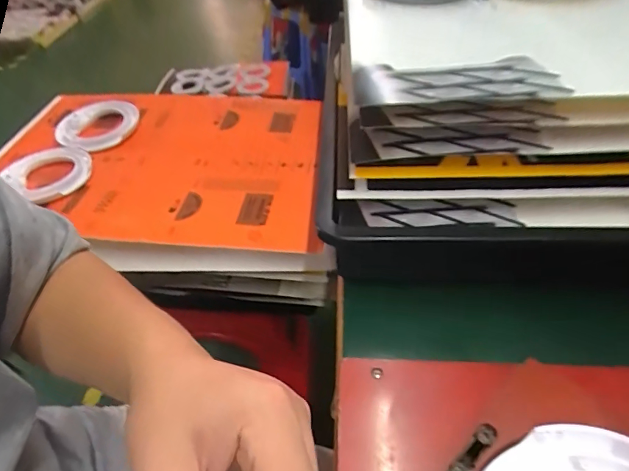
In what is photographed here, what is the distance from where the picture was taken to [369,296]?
428 millimetres

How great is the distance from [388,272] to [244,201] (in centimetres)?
27.6

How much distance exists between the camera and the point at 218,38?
2631mm

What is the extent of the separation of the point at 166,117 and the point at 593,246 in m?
0.643

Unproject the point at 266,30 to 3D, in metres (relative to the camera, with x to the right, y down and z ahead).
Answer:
(-0.227, -0.959, 2.026)

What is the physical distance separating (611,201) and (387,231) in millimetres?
184

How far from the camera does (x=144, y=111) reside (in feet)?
2.433

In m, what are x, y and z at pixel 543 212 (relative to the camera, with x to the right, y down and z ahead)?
(0.195, -0.020, 0.368)

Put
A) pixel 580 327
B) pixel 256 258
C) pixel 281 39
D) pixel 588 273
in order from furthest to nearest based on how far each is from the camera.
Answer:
1. pixel 281 39
2. pixel 256 258
3. pixel 580 327
4. pixel 588 273

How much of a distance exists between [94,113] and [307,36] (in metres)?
1.158

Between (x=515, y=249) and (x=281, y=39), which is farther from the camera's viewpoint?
(x=281, y=39)

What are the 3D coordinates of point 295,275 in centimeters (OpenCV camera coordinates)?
(-2.5, 5.2, 55.9)

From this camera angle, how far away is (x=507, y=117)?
330 millimetres

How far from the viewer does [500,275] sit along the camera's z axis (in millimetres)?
376

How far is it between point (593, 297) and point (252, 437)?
1.110ft

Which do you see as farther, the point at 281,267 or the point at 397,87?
the point at 281,267

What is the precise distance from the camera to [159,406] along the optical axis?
0.204 m

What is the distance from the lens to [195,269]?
1.806 feet

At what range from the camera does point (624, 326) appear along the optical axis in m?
0.398

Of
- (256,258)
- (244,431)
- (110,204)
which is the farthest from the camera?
(110,204)

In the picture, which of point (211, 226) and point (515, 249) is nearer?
point (515, 249)

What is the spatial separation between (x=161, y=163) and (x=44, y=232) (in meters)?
0.322

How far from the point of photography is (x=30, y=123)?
30.37 inches
